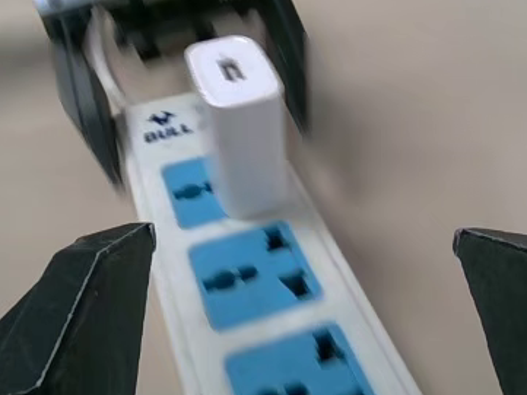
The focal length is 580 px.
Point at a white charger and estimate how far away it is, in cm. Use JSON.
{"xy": [238, 85], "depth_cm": 16.8}
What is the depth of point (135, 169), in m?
0.210
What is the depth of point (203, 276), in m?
0.173
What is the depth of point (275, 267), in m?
0.174
